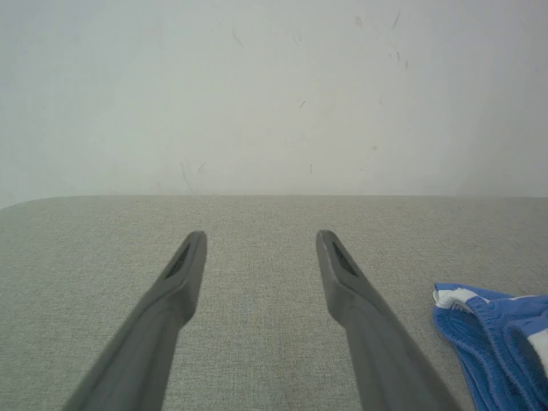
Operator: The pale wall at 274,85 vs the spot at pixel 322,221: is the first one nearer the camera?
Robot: No.
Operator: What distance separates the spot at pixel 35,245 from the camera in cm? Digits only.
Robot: 32.7
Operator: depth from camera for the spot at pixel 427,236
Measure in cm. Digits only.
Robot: 34.7
